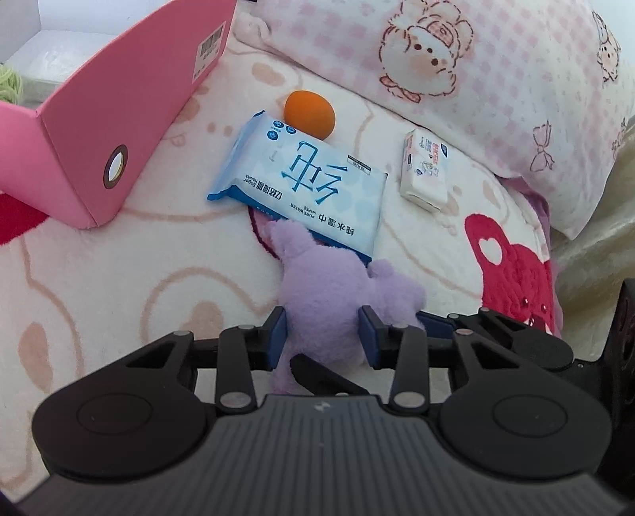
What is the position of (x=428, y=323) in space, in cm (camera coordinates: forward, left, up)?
(18.4, -7.2, -5.2)

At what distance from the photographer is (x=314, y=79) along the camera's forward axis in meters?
0.270

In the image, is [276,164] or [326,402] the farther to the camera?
[276,164]

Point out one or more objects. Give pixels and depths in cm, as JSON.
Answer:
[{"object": "purple plush toy", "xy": [326, 301], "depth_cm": 14.7}, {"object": "bed blanket", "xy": [118, 278], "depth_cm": 14.3}, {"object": "pillow", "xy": [476, 71], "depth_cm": 26.6}, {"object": "wet wipes pack", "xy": [305, 186], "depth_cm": 19.9}]

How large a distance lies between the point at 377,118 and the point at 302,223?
165 millimetres

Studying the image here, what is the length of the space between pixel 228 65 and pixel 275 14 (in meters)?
0.077

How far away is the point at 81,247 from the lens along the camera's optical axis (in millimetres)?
138

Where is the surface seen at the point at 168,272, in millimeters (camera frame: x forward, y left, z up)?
(158, 90, -16)

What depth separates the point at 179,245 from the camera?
16.8cm

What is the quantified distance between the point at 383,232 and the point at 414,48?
8.01 inches

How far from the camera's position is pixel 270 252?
0.623 ft

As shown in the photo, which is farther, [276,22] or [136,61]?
[276,22]

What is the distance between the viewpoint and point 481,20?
0.767 ft

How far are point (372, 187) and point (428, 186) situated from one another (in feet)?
0.208

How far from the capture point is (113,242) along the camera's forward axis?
149 millimetres

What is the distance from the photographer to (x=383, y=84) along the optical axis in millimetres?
282

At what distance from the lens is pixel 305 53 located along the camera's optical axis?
0.845ft

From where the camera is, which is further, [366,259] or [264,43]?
[264,43]
